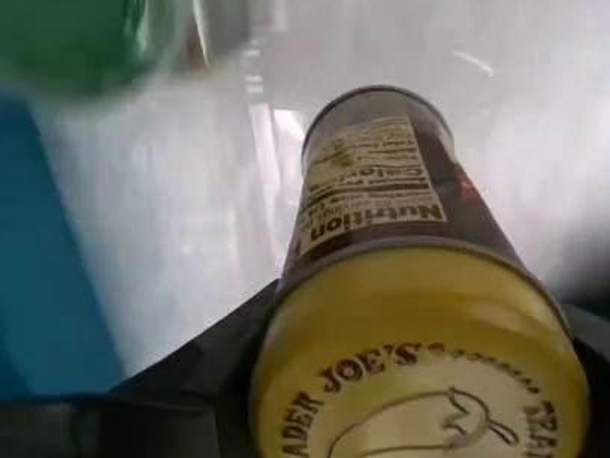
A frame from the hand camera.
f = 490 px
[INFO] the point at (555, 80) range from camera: 199 mm
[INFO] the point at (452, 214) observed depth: 76 mm
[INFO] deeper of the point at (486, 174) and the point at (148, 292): the point at (148, 292)
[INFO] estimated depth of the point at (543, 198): 225 mm
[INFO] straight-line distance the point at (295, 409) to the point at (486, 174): 183 mm
